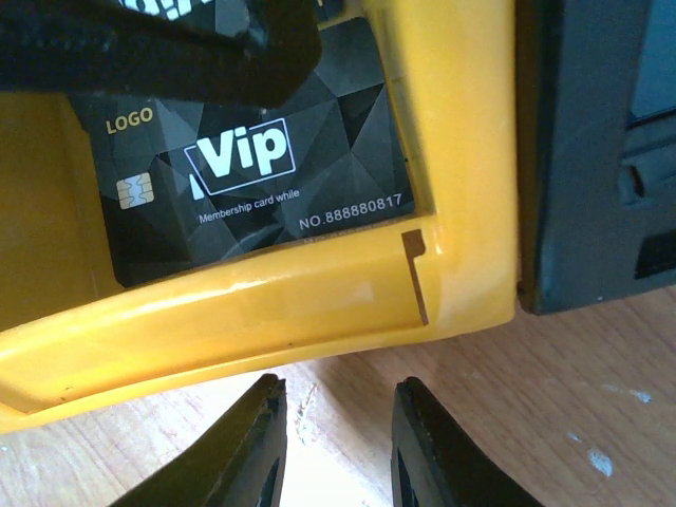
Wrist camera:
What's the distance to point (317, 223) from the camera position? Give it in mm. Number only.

100

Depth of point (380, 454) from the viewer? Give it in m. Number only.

0.107

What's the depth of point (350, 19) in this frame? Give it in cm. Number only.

9.7

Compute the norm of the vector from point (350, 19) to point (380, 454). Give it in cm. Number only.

10.9

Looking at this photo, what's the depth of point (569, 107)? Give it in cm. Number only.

4.6

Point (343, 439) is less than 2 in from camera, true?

No.

